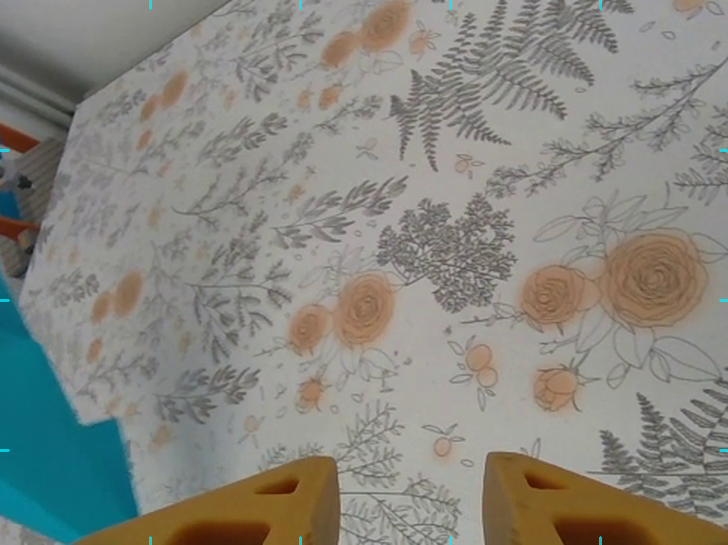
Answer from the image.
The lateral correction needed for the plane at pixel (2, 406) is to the left.
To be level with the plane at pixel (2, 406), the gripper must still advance 5.7 inches.
